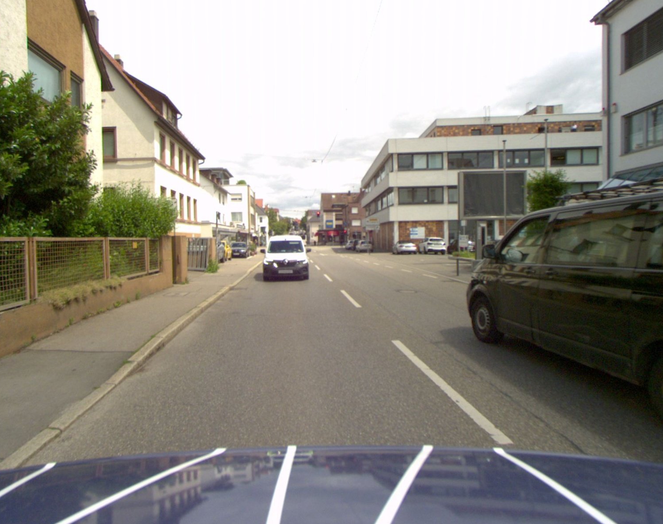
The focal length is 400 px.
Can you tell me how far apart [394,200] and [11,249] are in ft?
135

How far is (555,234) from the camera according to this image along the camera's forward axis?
18.4ft

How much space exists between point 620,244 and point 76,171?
27.8ft

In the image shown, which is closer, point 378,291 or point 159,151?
point 378,291

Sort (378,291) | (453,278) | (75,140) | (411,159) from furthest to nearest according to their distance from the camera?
1. (411,159)
2. (453,278)
3. (378,291)
4. (75,140)

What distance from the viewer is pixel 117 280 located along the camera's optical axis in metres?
8.39

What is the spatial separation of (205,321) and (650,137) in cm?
1728

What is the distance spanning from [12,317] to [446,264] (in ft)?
73.2

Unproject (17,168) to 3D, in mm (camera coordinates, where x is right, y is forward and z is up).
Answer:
(-4919, 5742, 1445)

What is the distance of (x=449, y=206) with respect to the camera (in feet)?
143

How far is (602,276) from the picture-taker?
4.17 metres

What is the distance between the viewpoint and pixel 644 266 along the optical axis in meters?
3.86

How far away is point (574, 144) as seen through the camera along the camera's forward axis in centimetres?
4337

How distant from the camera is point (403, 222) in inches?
1740

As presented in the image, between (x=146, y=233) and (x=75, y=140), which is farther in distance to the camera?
(x=146, y=233)

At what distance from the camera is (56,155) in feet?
19.4

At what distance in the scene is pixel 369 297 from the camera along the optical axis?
1146 cm

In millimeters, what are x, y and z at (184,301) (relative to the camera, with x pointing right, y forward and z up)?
(-3857, 10109, -1001)

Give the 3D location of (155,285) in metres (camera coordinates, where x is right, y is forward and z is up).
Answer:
(-4.84, 10.53, -0.64)

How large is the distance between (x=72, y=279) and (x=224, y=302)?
13.9 feet

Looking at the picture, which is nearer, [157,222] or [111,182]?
[157,222]

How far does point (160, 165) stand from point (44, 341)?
53.3ft

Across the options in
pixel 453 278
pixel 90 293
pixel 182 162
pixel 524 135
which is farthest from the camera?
pixel 524 135
